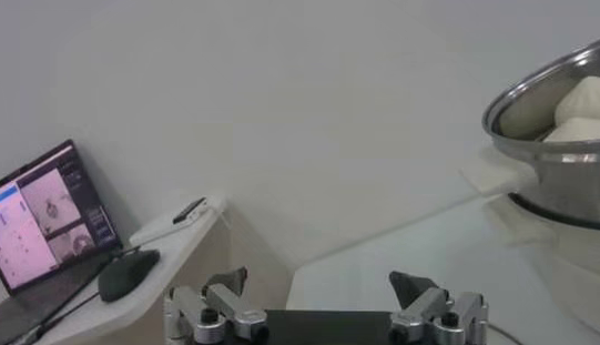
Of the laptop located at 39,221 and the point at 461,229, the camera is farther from the laptop located at 39,221.
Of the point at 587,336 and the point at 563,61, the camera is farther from the point at 563,61.
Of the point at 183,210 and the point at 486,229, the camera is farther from the point at 183,210.
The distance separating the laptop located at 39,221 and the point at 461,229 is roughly 34.6 inches.
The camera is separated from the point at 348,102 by 25.8 inches.
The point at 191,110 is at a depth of 27.9 inches.
